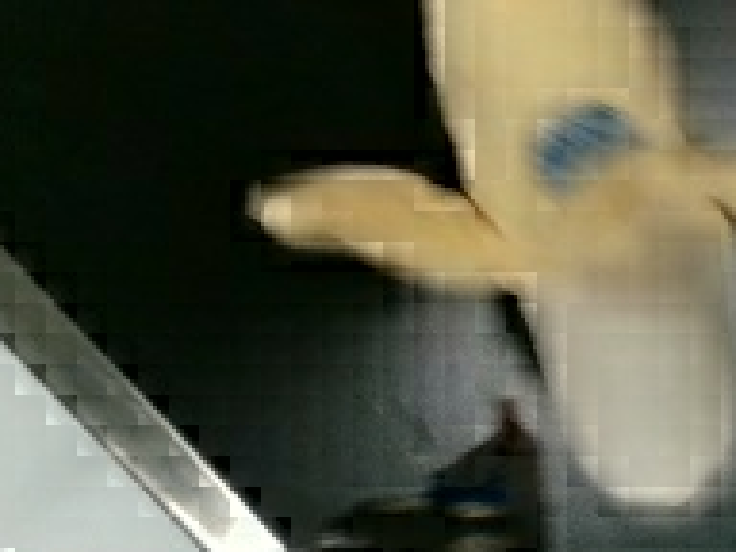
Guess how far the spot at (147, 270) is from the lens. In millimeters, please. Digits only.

401

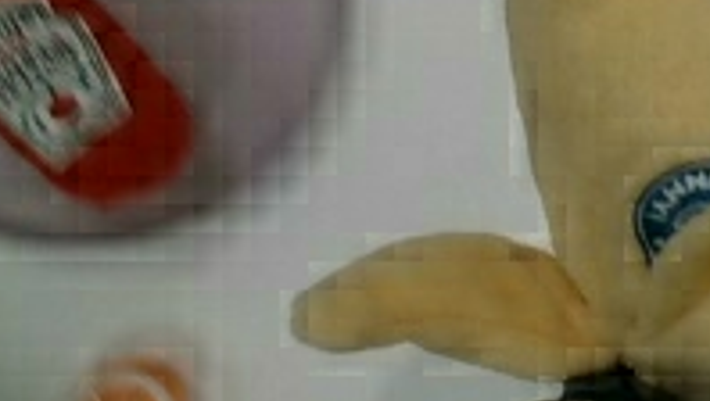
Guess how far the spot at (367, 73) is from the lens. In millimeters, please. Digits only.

523

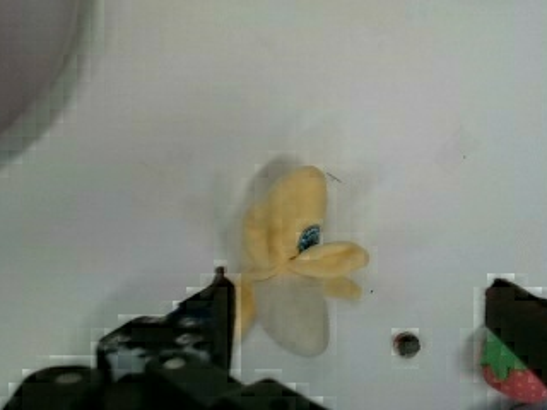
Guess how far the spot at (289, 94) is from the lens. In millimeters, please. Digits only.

318

